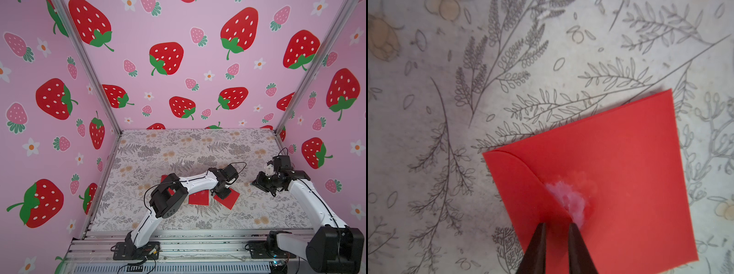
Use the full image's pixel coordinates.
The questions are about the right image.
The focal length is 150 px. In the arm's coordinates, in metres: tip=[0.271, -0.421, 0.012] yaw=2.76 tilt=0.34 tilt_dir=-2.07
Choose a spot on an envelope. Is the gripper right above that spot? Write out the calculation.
Envelope: at (620, 164)
Going straight down, the gripper lands at: (561, 228)
Gap right in the image ≈ 0.033 m
Gap up in the image ≈ 0.038 m
Image right, in the arm's axes = (cos(yaw), sin(yaw)) = (cos(2.76), sin(2.76)) = (-0.928, 0.372)
Image up, in the arm's axes = (-sin(yaw), cos(yaw)) = (-0.372, -0.928)
Move = gap right × image right + gap up × image up = 0.033 × (-0.928, 0.372) + 0.038 × (-0.372, -0.928) = (-0.045, -0.023) m
New position = tip + move = (0.271, -0.421) + (-0.045, -0.023) = (0.226, -0.444) m
Length of the move = √((-0.045)² + (-0.023)²) = 0.051 m
Lined up (within 0.02 m)? 0.051 ≥ 0.02, so no
